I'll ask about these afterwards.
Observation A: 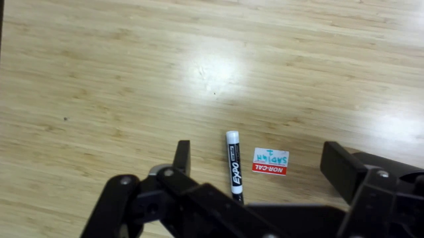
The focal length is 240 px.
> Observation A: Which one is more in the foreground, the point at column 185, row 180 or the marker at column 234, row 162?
point at column 185, row 180
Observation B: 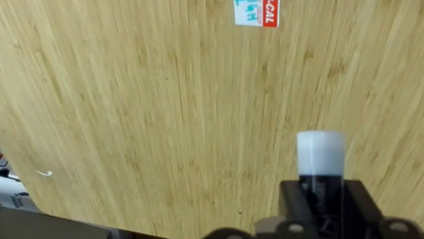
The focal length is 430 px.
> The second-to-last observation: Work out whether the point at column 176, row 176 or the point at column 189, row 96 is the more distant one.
point at column 189, row 96
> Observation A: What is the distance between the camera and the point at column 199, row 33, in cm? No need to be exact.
36
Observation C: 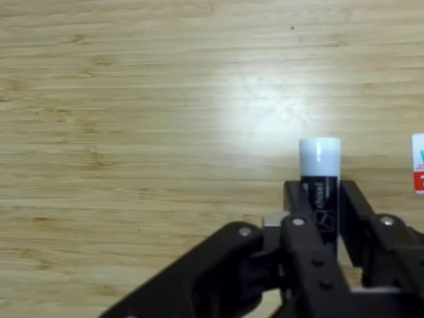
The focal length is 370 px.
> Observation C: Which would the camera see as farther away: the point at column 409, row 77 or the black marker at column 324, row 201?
point at column 409, row 77
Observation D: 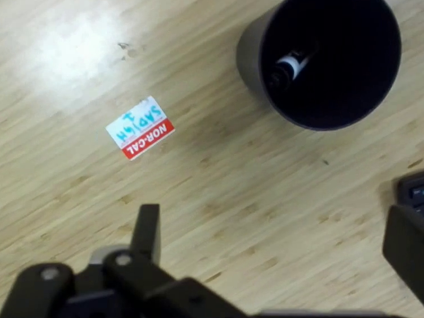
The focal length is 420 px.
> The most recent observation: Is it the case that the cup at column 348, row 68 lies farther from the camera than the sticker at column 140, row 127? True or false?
False.
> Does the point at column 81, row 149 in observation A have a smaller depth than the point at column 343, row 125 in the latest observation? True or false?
False.
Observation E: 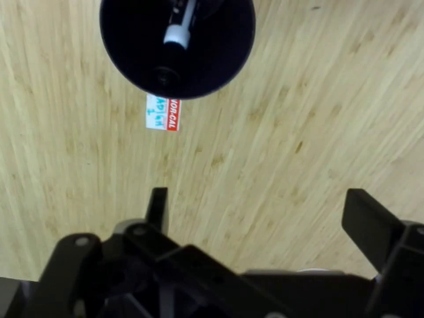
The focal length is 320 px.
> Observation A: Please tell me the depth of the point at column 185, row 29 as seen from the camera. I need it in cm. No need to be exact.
36
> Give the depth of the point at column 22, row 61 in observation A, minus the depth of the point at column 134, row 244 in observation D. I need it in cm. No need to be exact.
26
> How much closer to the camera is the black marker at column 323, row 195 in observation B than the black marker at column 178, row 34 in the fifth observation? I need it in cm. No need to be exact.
6
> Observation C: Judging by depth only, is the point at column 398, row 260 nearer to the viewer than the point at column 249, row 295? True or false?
True.
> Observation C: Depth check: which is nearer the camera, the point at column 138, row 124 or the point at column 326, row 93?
point at column 326, row 93
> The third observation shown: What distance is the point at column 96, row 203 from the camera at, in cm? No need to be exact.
28
